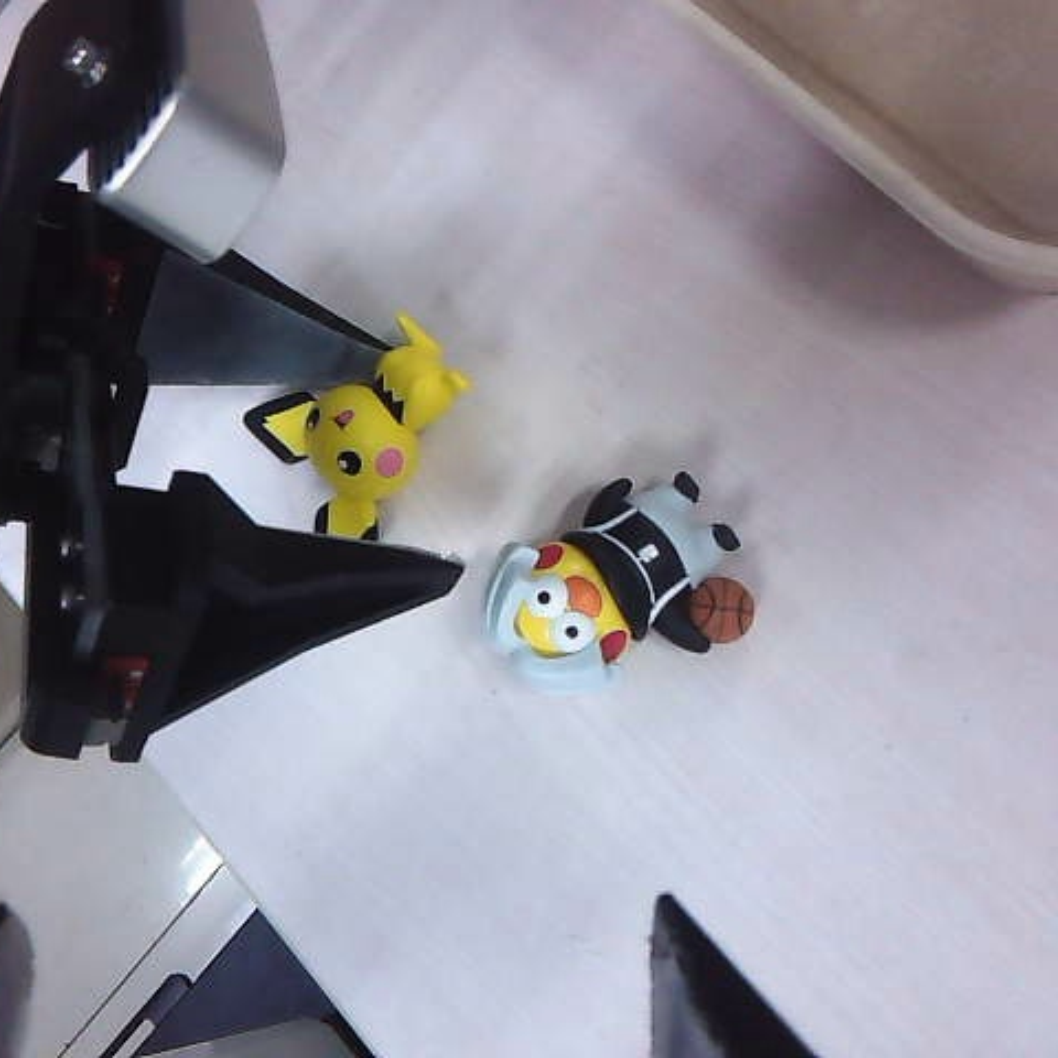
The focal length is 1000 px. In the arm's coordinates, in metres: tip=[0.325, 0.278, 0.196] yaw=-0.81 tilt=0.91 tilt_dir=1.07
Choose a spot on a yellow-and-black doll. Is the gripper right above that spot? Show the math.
Yellow-and-black doll: at (364, 433)
Going straight down, the gripper lands at: (650, 875)
Error right in the image ≈ -0.064 m
Error up in the image ≈ 0.109 m
Image right, in the arm's axes = (cos(yaw), sin(yaw)) = (cos(-0.81), sin(-0.81)) = (0.689, -0.724)
Image up, in the arm's axes = (-sin(yaw), cos(yaw)) = (0.724, 0.689)
Move = error right × image right + error up × image up = -0.064 × (0.689, -0.724) + 0.109 × (0.724, 0.689) = (0.035, 0.121) m
New position = tip + move = (0.325, 0.278) + (0.035, 0.121) = (0.360, 0.399) m
Distance to move = √(0.035² + 0.121²) = 0.126 m
Lined up (within 0.02 m)? 0.126 ≥ 0.02, so no
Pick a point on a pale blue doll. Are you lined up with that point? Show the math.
Pale blue doll: at (613, 583)
Going straight down, the gripper lands at: (650, 875)
Error right in the image ≈ 0.000 m
Error up in the image ≈ 0.065 m
Image right, in the arm's axes = (cos(yaw), sin(yaw)) = (cos(-0.81), sin(-0.81)) = (0.689, -0.724)
Image up, in the arm's axes = (-sin(yaw), cos(yaw)) = (0.724, 0.689)
Move = error right × image right + error up × image up = 0.000 × (0.689, -0.724) + 0.065 × (0.724, 0.689) = (0.047, 0.045) m
New position = tip + move = (0.325, 0.278) + (0.047, 0.045) = (0.372, 0.323) m
Distance to move = √(0.047² + 0.045²) = 0.065 m
Lined up (within 0.02 m)? 0.065 ≥ 0.02, so no
